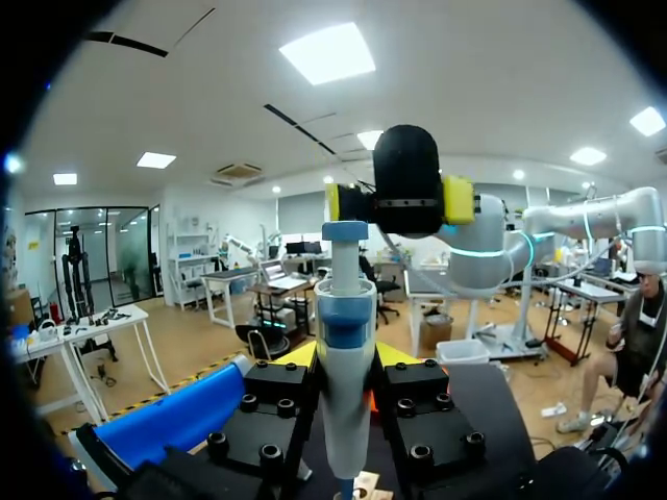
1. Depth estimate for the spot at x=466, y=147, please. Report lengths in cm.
It's roughly 277.3 cm from the lens.
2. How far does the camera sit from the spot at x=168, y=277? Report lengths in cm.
It's roughly 361.1 cm from the lens.
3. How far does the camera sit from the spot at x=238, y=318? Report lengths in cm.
About 314.9 cm from the camera.
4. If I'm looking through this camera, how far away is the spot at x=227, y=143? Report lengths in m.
2.472 m.
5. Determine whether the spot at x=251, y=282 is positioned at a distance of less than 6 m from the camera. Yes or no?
yes
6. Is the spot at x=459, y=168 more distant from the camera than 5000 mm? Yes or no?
no
